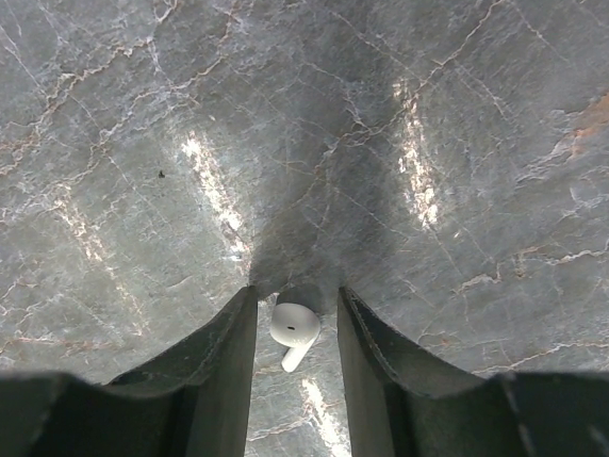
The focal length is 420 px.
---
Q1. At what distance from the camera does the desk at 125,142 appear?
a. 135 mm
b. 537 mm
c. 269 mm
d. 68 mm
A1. a.

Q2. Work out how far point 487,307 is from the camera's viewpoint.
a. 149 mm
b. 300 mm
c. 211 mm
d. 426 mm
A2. a.

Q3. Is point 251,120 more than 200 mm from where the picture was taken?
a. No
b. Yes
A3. a.

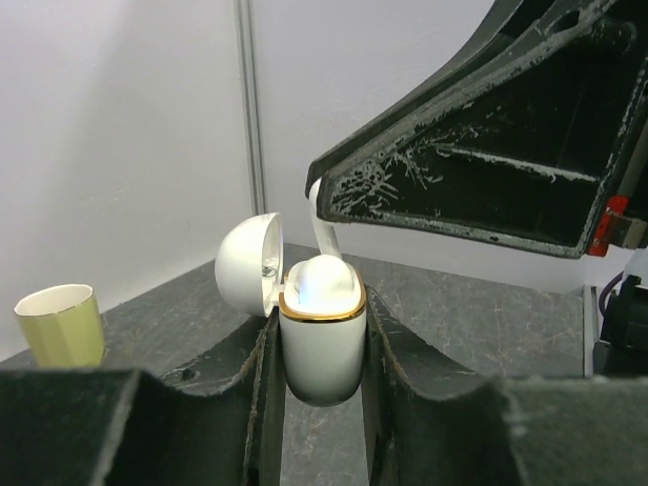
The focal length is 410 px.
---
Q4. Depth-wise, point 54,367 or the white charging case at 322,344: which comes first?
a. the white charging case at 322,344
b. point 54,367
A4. a.

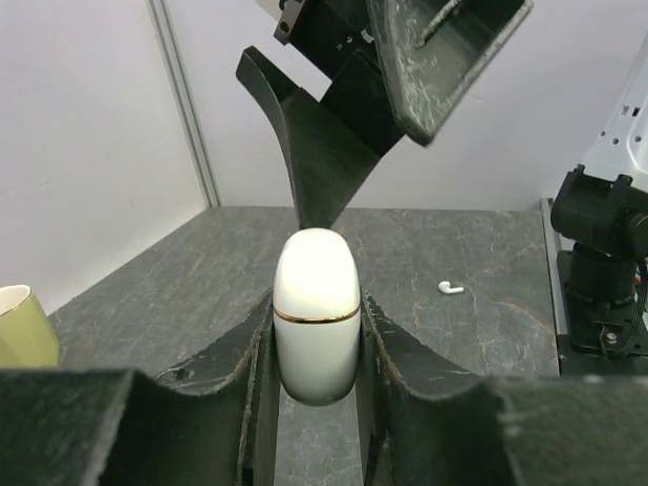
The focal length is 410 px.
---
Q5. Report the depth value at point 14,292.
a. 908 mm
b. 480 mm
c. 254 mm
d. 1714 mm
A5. b.

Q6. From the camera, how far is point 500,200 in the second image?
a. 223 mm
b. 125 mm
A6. b.

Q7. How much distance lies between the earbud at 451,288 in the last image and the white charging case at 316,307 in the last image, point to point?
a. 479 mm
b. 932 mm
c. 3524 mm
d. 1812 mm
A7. a.

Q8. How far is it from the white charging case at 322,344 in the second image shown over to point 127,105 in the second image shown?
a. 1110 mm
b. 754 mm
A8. b.

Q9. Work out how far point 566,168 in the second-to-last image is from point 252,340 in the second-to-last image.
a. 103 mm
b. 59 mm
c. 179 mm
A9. a.

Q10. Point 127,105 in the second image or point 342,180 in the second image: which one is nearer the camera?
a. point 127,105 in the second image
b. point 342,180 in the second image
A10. b.

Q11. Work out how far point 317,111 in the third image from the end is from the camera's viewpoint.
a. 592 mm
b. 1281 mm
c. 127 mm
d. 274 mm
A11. c.

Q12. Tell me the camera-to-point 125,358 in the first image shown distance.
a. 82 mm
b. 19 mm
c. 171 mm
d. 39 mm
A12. c.

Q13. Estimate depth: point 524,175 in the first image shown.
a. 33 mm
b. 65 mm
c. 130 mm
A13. c.

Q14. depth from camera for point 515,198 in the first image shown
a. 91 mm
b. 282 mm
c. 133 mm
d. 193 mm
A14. c.

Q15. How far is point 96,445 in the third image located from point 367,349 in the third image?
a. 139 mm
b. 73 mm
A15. b.

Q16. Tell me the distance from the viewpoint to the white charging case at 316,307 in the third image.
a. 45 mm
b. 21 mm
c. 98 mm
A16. c.

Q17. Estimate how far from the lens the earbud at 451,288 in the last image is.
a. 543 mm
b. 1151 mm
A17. a.

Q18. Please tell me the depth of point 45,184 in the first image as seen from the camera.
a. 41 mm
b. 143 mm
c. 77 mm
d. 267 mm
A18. b.

